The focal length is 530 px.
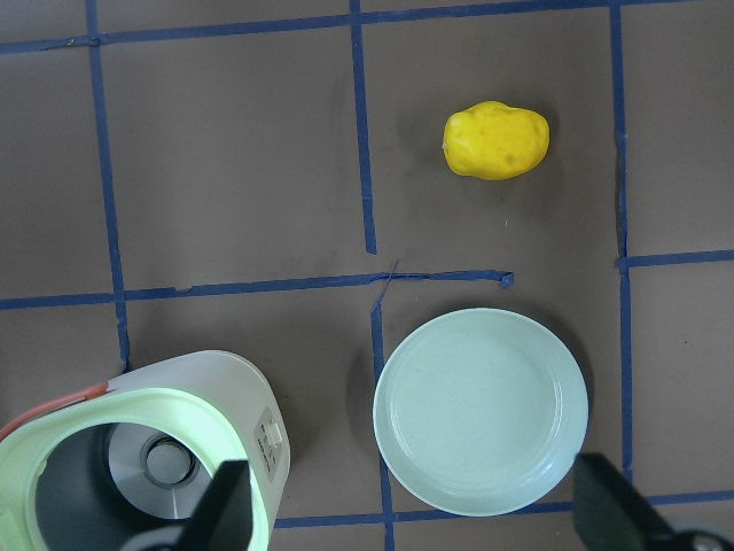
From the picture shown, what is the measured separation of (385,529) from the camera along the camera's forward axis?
0.534m

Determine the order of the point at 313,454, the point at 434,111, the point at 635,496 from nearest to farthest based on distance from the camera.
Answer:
the point at 635,496, the point at 434,111, the point at 313,454

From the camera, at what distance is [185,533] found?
0.367ft

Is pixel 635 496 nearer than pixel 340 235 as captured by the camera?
Yes

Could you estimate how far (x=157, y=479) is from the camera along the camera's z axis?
19.61 inches

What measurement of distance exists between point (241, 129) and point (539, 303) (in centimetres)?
32.6

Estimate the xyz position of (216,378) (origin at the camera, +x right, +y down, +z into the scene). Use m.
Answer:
(-0.119, 0.079, 0.413)

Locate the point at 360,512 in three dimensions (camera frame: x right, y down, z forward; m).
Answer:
(-0.009, 0.236, 0.532)

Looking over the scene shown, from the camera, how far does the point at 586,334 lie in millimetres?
512

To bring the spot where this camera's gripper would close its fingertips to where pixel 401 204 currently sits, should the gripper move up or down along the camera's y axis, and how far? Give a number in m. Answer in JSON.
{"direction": "up", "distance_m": 0.124}

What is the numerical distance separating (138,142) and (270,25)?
0.164 meters

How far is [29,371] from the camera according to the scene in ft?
1.725

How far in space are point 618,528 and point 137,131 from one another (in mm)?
506

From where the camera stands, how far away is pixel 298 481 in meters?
0.531

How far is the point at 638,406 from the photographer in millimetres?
517

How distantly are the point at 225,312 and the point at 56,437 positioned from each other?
0.629 ft

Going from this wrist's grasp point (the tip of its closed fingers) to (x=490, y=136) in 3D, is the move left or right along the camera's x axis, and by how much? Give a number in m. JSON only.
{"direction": "right", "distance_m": 0.088}

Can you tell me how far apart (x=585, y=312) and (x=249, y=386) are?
0.318 meters

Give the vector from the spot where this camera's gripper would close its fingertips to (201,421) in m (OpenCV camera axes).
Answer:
(-0.121, 0.038, 0.187)

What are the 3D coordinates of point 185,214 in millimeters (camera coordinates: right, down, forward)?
(-175, -58, 507)

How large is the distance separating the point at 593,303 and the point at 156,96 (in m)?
0.455

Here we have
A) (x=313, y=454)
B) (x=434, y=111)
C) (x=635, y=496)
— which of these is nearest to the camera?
(x=635, y=496)

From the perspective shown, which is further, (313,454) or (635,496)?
(313,454)

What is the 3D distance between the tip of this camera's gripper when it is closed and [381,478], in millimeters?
396

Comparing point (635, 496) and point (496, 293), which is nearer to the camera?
point (635, 496)

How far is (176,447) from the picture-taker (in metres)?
0.489

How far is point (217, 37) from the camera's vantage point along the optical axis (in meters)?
0.490
